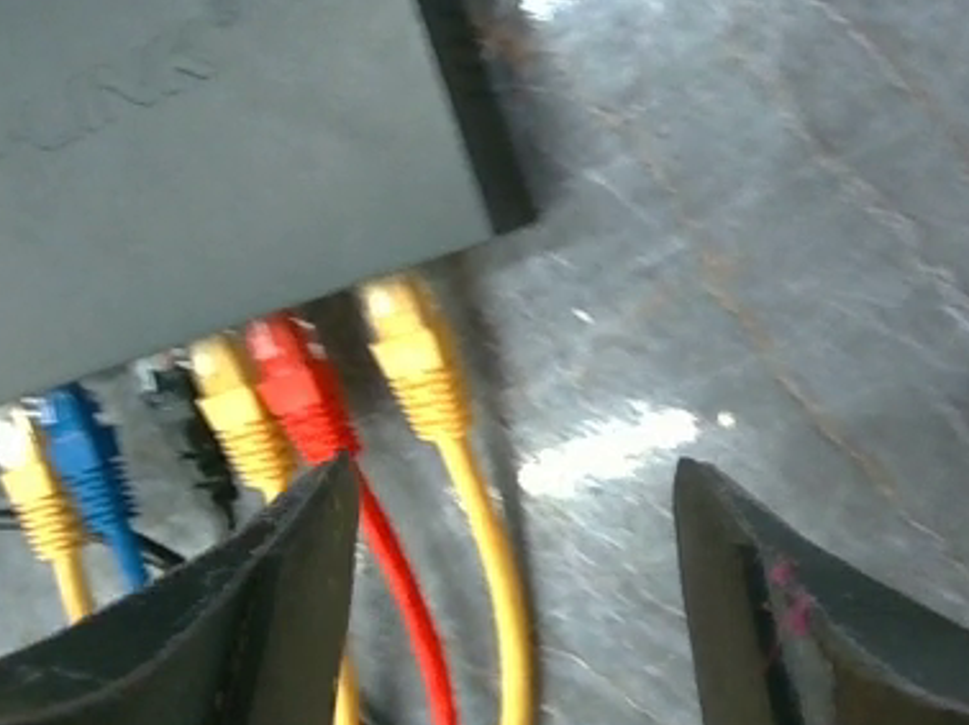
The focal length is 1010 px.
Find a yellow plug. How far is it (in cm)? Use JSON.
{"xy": [416, 354], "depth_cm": 19.3}
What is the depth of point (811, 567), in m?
0.10
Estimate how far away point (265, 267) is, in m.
0.19
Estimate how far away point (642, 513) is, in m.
0.20
